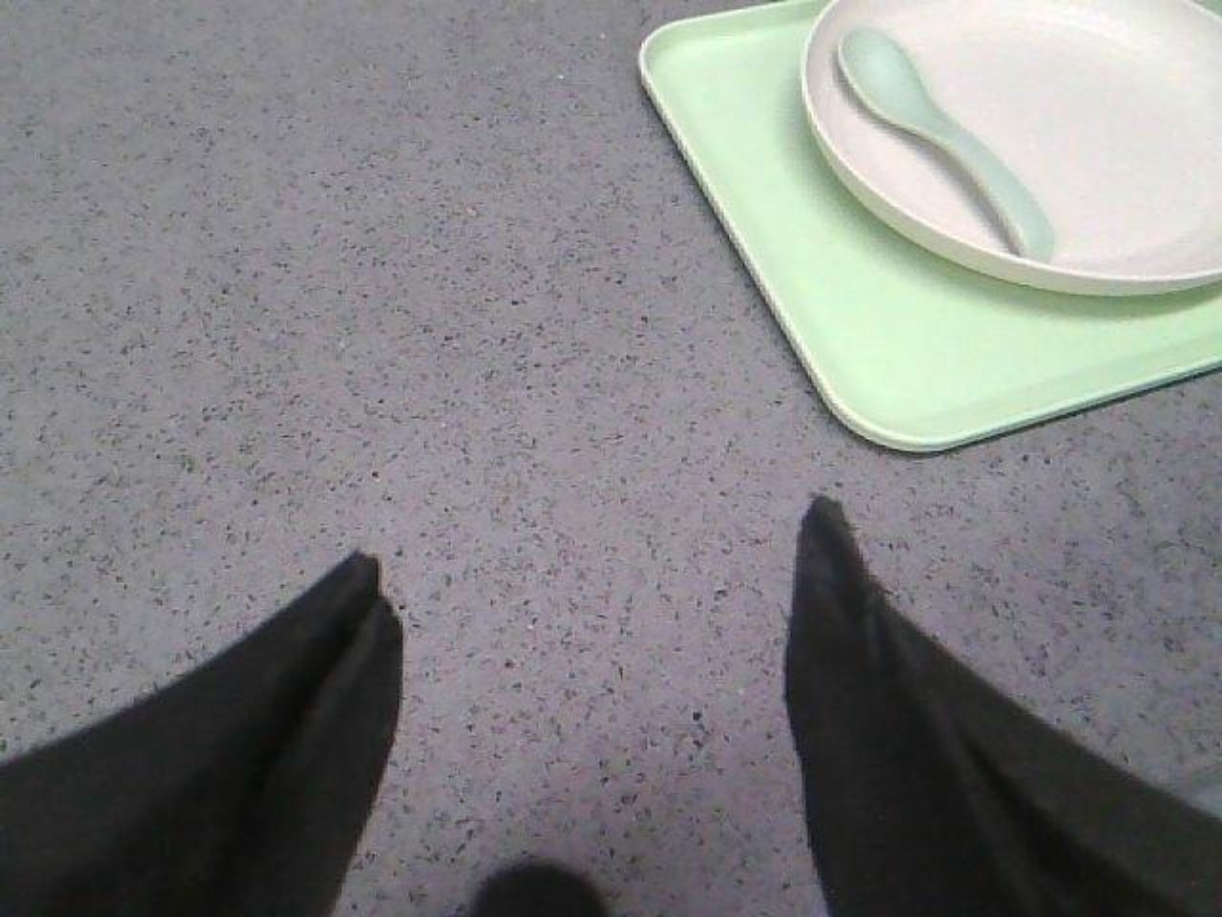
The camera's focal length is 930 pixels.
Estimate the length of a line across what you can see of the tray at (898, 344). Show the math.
Physical size ≈ 24.6 cm
Opposite edges: (642, 74), (1100, 402)
Apparent size = √((1100 - 642)² + (402 - 74)²) = 563 px
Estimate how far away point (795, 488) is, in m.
0.330
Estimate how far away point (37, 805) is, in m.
0.064
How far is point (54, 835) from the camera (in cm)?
6.1
